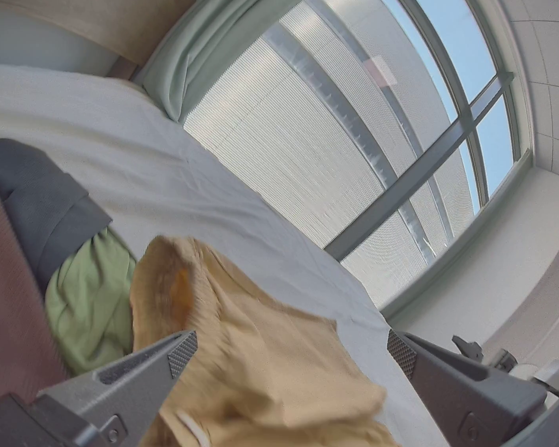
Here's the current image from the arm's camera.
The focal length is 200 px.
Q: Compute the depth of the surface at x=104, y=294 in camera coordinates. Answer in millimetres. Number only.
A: 113
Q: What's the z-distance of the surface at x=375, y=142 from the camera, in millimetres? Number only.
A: 1213
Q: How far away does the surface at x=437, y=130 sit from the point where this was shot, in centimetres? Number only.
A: 127.7
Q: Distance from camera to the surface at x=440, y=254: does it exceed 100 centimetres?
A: Yep.
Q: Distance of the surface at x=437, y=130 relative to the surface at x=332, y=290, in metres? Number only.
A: 1.542
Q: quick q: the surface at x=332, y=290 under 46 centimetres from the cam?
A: Nope.
